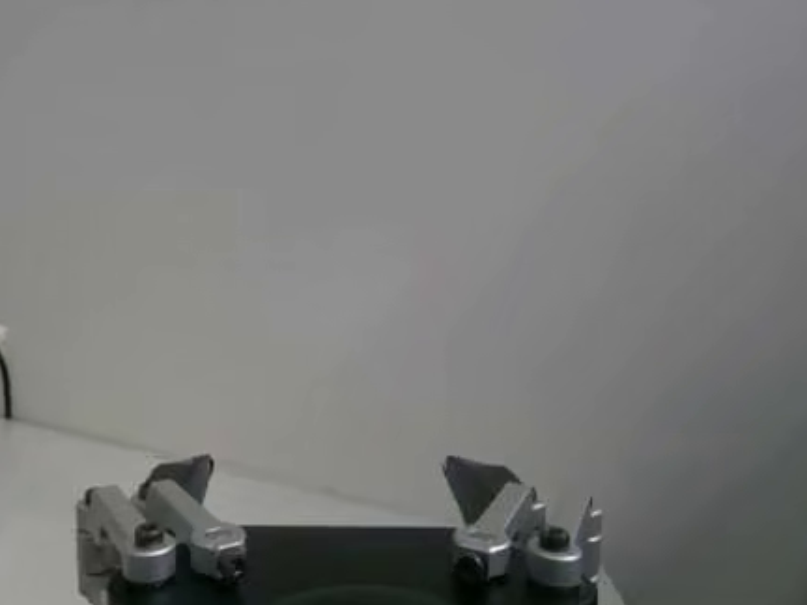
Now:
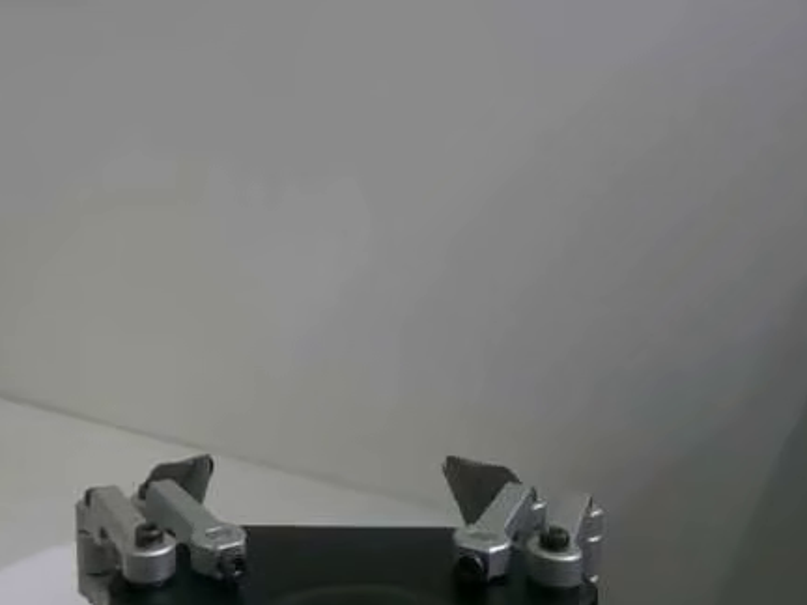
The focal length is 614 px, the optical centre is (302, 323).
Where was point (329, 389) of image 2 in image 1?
[383, 414]
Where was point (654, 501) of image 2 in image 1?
[723, 519]
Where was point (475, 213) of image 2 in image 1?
[525, 234]
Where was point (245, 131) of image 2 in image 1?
[291, 163]
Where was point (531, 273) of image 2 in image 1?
[585, 292]
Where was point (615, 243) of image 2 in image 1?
[672, 258]
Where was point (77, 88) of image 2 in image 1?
[124, 129]
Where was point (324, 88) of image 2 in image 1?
[368, 117]
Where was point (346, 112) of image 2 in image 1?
[391, 140]
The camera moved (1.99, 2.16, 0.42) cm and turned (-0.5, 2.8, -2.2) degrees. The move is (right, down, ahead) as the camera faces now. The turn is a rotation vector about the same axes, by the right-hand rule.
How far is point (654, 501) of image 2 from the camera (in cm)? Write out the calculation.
Same point in image 1: (723, 519)
Lens distortion: small
With the camera's turn undone = (723, 519) rotated by (0.5, -2.8, 2.2) degrees = (672, 522)
Disparity in y = 522 - 501 = 21 px
Pixels from centre = 522 - 323 = 199 px
Depth = (focal length * move down - pixels from centre * move ahead) / disparity = (614 * 2.16 - 199 * 0.42) / 21 = (1326.24 - 83.58) / 21 = 1242.66 / 21 = 59.2 cm
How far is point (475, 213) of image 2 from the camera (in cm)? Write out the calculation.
Same point in image 1: (525, 234)
Lens distortion: small
With the camera's turn undone = (525, 234) rotated by (0.5, -2.8, 2.2) degrees = (495, 238)
Disparity in y = 238 - 213 = 25 px
Pixels from centre = 238 - 323 = -85 px
Depth = (focal length * move down - pixels from centre * move ahead) / disparity = (614 * 2.16 - (-85) * 0.42) / 25 = (1326.24 - (-35.7)) / 25 = 1361.94 / 25 = 54.5 cm
